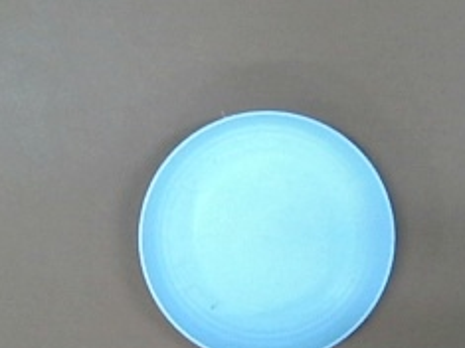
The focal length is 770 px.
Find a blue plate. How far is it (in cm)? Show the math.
Position in the image: (266, 236)
Edge pixels: (137, 238), (394, 238)
Apparent span = 394 - 137 = 257 px
Actual span ≈ 20.0 cm
Depth = focal length × actual span / apparent span = 770 × 20.0 / 257 = 59.9 cm
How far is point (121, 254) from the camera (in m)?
0.620
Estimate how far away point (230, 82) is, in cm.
60.7
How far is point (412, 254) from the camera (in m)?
0.622
